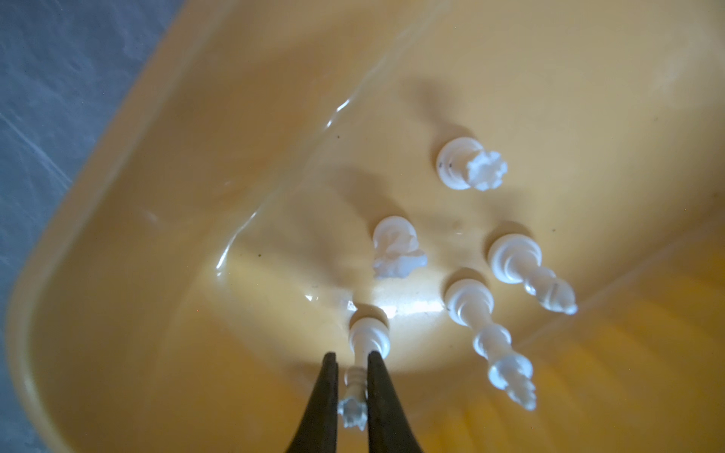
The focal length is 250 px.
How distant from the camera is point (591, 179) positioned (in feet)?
0.322

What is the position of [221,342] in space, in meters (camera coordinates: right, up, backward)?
(-0.061, -0.052, -0.118)

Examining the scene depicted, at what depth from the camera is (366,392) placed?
3.38 inches

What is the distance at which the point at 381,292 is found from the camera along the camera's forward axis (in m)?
0.118

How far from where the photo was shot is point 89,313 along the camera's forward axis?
0.068m

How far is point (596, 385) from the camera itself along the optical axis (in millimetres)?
98

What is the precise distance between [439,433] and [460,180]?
0.385 feet

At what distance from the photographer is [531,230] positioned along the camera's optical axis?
0.105 m

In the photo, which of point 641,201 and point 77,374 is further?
point 641,201

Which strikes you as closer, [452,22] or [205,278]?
[452,22]

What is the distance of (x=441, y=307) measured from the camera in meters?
0.118

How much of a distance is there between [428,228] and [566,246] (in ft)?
0.189

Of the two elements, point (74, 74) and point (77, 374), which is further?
point (74, 74)

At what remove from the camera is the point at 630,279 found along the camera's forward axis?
0.107 m

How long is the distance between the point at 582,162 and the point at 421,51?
7.3 cm

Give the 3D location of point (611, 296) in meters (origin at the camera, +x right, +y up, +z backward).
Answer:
(0.111, -0.030, -0.108)

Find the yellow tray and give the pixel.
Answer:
(157, 197)
